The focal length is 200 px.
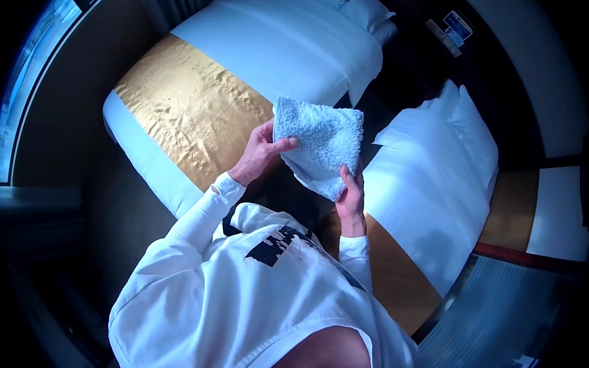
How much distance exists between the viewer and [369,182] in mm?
992

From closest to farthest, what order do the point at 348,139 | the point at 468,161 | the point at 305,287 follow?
1. the point at 305,287
2. the point at 348,139
3. the point at 468,161

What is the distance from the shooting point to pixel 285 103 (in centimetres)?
33.0

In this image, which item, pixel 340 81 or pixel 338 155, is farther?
pixel 340 81

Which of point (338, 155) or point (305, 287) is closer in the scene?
point (305, 287)

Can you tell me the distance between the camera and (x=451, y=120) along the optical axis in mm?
997

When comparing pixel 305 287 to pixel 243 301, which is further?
pixel 305 287

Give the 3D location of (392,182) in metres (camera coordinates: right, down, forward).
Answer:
(0.518, -0.008, 0.953)

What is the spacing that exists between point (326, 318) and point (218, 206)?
0.263 m

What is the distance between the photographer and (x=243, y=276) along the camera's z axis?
0.177m

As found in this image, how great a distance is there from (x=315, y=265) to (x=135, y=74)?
1.266 metres

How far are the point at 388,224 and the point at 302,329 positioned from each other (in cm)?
89.9

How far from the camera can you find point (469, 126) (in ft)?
3.324

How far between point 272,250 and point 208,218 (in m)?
0.152

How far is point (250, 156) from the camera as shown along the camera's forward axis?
32.3 centimetres

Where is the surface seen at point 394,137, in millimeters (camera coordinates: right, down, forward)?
(606, -283, 1068)

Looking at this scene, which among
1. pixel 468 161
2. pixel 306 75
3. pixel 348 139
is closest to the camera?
pixel 348 139

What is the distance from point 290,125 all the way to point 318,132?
0.162 feet

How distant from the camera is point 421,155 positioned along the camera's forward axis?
0.982 m

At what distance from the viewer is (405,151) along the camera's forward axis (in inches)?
39.60

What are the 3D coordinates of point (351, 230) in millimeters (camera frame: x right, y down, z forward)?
(116, 96, 388)

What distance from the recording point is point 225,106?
2.612ft

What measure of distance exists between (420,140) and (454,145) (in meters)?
0.341
